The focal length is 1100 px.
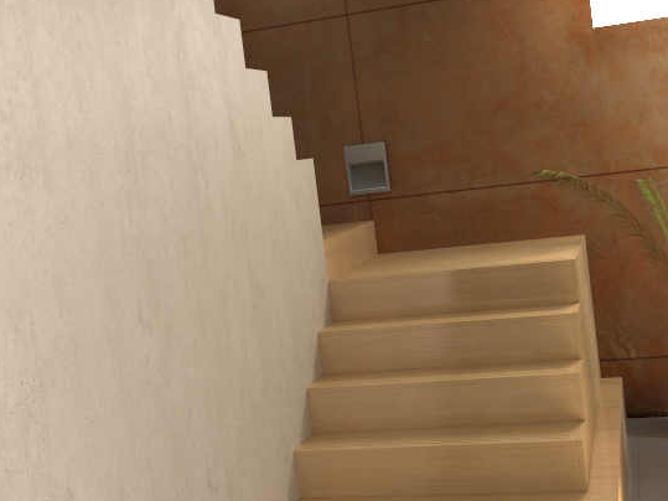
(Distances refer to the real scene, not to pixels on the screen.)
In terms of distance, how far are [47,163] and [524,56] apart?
341cm

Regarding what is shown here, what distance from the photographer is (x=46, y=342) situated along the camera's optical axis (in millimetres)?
2505

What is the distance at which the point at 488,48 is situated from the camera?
18.1 feet

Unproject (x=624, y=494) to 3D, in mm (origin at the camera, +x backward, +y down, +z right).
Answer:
(-4263, 919, 1093)

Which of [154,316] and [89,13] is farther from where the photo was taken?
[154,316]

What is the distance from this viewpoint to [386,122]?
5693 mm

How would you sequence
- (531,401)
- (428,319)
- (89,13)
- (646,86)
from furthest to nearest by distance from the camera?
(646,86) > (428,319) > (531,401) > (89,13)

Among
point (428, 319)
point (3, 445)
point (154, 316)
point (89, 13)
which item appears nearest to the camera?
point (3, 445)

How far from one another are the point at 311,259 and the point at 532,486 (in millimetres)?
1305

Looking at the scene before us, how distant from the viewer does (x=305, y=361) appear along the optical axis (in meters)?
4.40

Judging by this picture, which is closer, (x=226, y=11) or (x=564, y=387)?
(x=564, y=387)

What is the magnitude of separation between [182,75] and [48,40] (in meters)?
0.83

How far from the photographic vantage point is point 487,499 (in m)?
3.92

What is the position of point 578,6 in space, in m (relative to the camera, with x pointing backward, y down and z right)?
(-5.39, -1.19, 1.19)

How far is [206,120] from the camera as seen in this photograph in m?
3.60

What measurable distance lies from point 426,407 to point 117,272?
5.73 feet

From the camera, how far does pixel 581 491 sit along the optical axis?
3891 millimetres

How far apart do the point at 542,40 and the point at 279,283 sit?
2.12 meters

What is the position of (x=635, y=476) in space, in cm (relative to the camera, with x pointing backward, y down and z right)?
(-465, 93, 124)

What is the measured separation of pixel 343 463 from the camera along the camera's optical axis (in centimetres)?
411

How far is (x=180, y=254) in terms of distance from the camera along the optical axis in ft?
10.8

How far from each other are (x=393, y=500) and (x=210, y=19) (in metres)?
1.83

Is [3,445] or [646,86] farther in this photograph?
[646,86]
